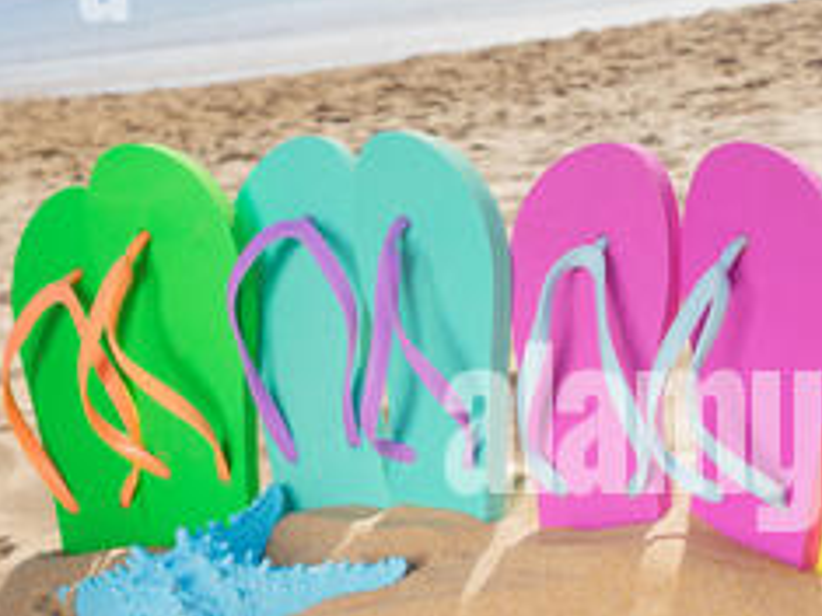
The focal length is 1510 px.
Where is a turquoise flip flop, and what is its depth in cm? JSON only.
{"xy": [379, 323], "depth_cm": 82.0}
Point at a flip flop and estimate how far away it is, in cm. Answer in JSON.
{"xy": [760, 344], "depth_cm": 76.0}
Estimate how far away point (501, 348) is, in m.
0.80
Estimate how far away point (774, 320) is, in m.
0.75
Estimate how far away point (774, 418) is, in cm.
76.5
